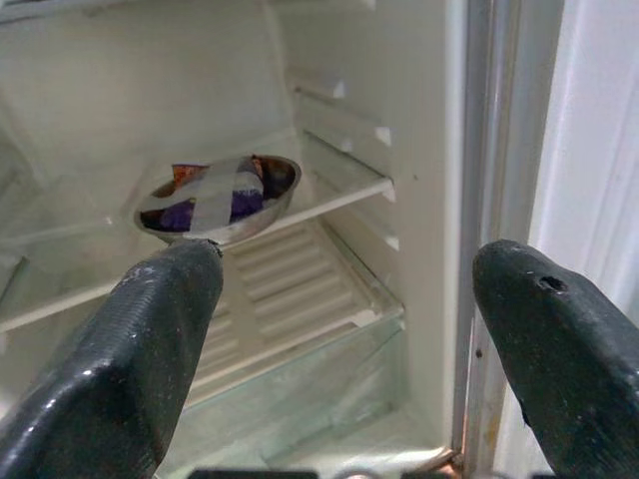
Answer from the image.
* **the foil-covered bowl near (x=220, y=195) camera range:** 39cm.
* **distance the foil-covered bowl near (x=220, y=195) to the surface at (x=157, y=347):** 34cm.
* **camera depth of the surface at (x=151, y=204):** 41cm.
* **range delta the surface at (x=64, y=188) minus the surface at (x=219, y=232):** 18cm.
